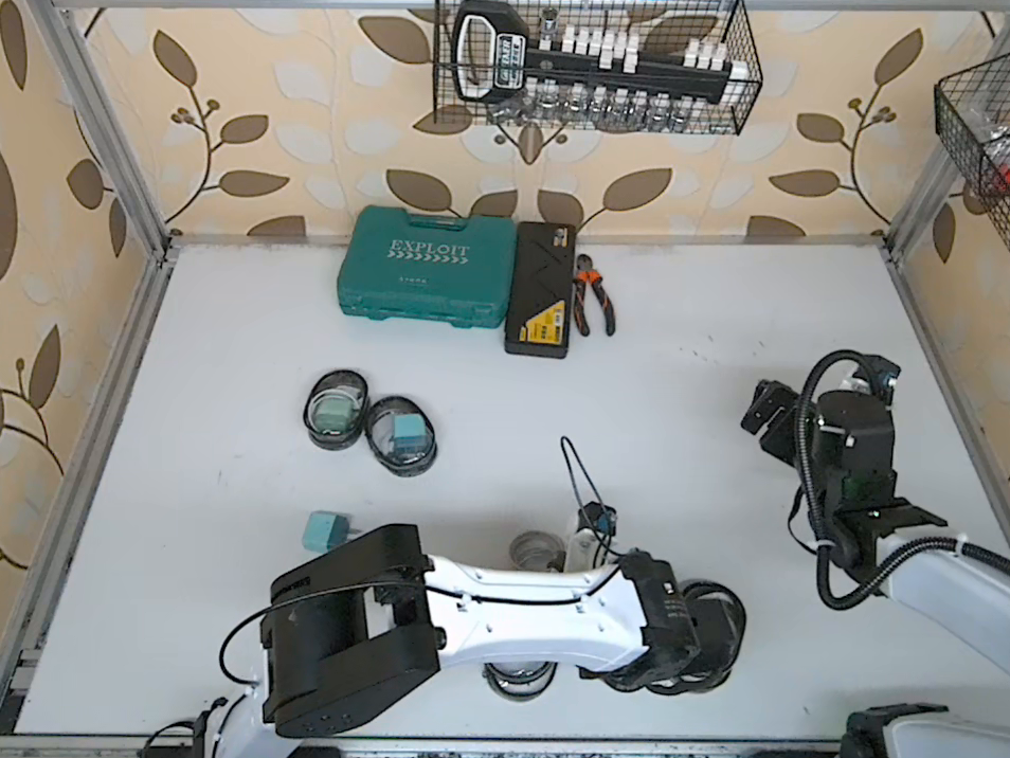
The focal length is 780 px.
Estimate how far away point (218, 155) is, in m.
1.147
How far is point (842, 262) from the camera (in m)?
1.215
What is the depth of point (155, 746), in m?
0.757
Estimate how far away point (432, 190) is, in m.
1.189
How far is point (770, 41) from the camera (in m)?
1.002
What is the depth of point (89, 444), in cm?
106.0
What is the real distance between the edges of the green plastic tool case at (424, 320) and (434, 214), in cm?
19.6
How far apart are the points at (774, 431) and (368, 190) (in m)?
0.684
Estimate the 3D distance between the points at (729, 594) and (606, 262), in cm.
53.1
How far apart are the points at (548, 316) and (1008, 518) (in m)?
0.639
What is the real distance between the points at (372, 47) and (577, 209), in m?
0.407
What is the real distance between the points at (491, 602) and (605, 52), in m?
0.588
